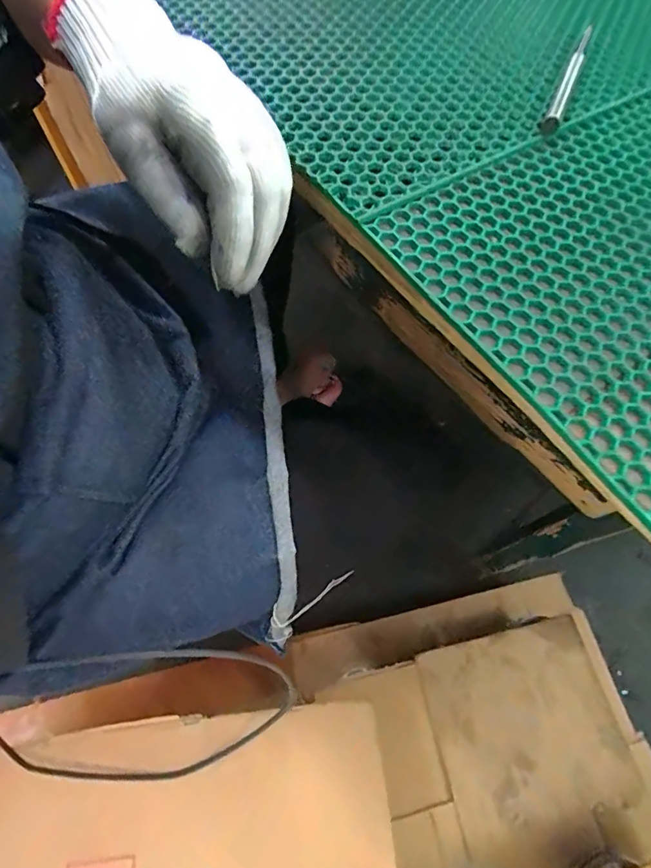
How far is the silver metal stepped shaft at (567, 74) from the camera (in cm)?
31.4
